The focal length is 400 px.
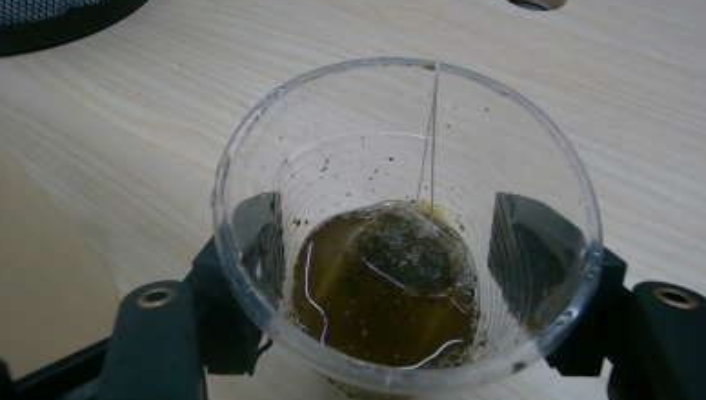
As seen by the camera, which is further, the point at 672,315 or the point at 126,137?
the point at 126,137

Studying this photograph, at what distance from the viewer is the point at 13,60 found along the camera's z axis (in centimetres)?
24.6

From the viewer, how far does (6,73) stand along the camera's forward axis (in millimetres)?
238

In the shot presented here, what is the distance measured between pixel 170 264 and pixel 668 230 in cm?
22.2

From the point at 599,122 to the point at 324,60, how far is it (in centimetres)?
16.5

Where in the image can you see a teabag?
(403,253)

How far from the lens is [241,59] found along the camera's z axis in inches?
9.80

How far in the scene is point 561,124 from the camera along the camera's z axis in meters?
0.22

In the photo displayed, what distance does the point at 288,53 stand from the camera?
0.25 m

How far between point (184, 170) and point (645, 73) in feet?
0.92

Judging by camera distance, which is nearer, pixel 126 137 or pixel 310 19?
pixel 126 137

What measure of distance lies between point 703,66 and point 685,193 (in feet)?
0.39

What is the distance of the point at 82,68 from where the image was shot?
0.24m

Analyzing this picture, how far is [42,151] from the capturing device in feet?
0.66

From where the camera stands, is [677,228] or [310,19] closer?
[677,228]

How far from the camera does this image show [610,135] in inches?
8.43

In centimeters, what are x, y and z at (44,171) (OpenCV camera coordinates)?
(-15.4, -1.4, 19.5)

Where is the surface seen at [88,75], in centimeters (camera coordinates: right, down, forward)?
(-16.2, -7.6, 23.8)
